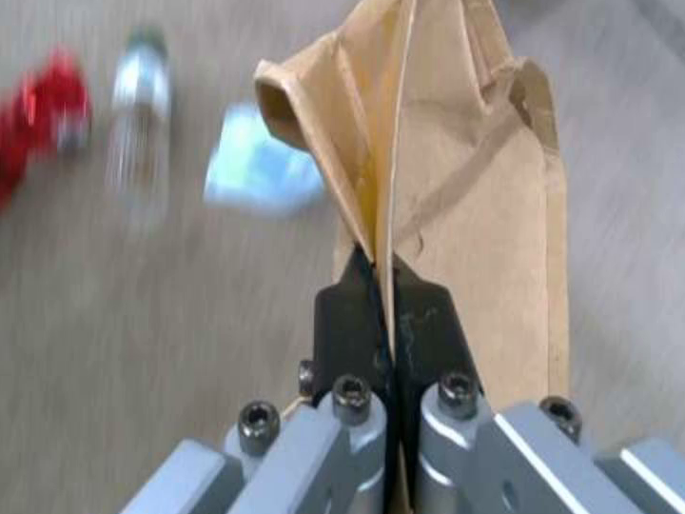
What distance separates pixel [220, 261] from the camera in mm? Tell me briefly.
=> About 447 mm.
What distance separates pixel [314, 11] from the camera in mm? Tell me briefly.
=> About 687 mm.
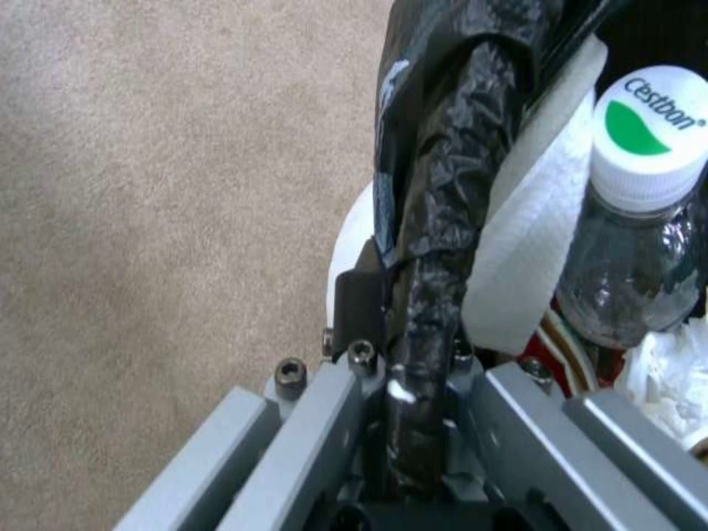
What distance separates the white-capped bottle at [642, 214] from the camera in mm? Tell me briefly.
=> About 120 mm.
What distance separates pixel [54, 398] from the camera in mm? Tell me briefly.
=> About 401 mm.
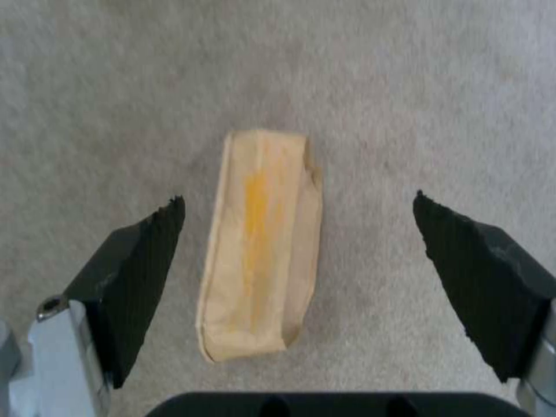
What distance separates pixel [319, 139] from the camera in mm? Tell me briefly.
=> About 355 mm.
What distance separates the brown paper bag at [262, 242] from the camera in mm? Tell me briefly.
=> About 243 mm.
